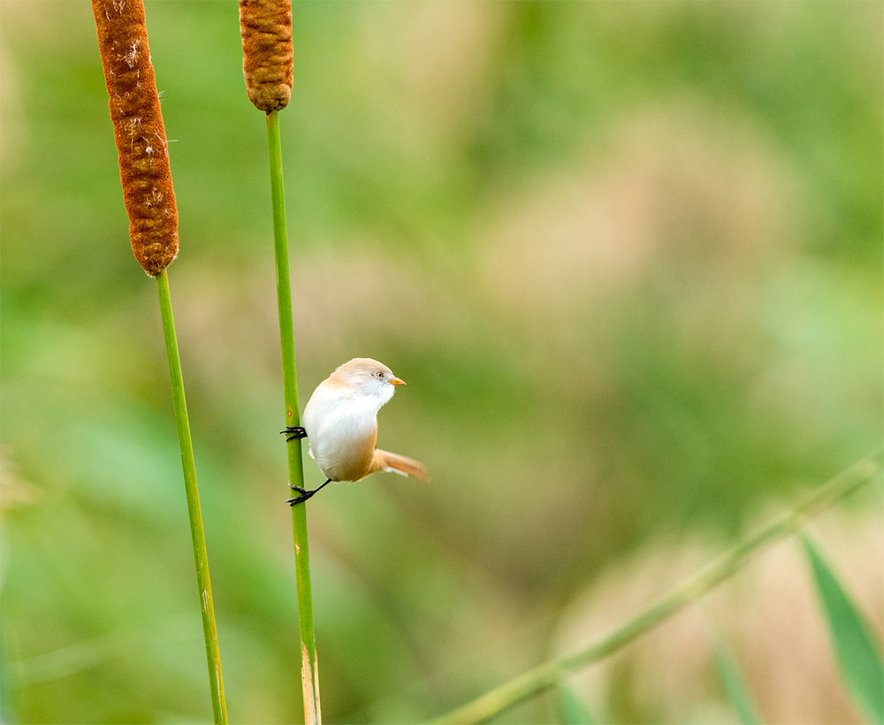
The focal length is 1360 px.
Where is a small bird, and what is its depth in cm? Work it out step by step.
Position in the image: (351, 426)
Endpoints: (340, 479), (361, 357)
Size in the image = sqrt((361 - 340)^2 + (479 - 357)^2) = 124 px
Physical size: about 6.8 cm
Distance from the camera = focal length * physical size / size in the image = 1360 * 6.8 / 124 = 74.6 cm
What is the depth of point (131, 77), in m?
0.614
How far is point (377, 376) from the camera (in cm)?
76.3
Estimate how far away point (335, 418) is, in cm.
74.2
